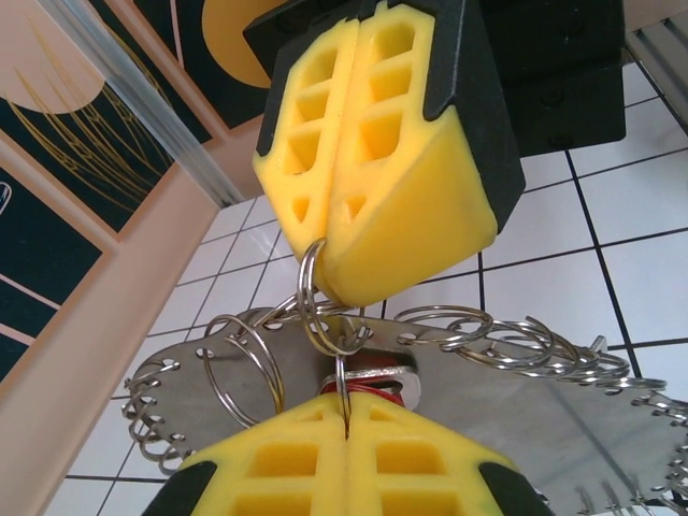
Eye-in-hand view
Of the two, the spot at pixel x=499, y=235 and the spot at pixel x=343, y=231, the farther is the spot at pixel x=499, y=235.
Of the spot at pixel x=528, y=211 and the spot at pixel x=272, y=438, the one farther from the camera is the spot at pixel x=528, y=211.
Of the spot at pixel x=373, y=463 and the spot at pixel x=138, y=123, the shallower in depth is the spot at pixel x=373, y=463.
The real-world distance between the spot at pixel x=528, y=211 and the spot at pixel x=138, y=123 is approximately 68.1 centimetres.
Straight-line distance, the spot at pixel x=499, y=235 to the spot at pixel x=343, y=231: 38.2 centimetres.
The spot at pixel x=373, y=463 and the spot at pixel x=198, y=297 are 62.1 centimetres apart.
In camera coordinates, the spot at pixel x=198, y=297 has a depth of 64.5 centimetres.
